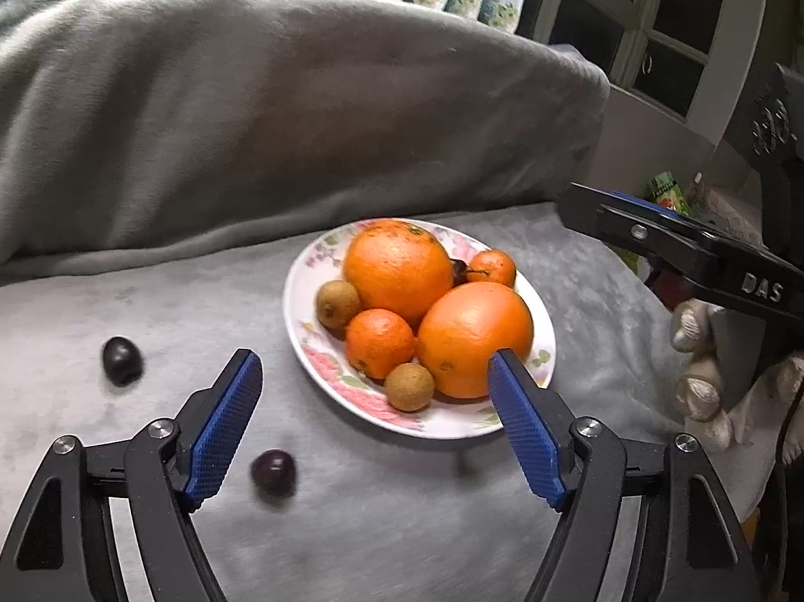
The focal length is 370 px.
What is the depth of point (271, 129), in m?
0.24
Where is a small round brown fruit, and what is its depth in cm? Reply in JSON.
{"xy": [410, 386], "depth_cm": 17.2}
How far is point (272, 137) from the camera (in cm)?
24.2
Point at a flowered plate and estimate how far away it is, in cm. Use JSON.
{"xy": [317, 265], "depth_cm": 24.6}
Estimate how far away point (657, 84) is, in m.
1.32
